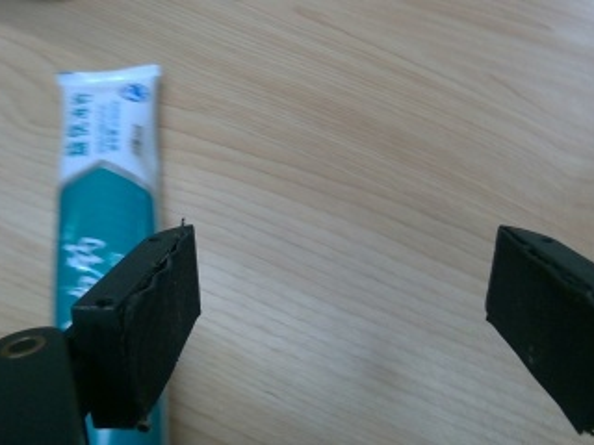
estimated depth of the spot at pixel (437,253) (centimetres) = 16.9
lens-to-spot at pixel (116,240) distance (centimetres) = 14.5
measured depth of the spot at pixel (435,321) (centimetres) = 15.6
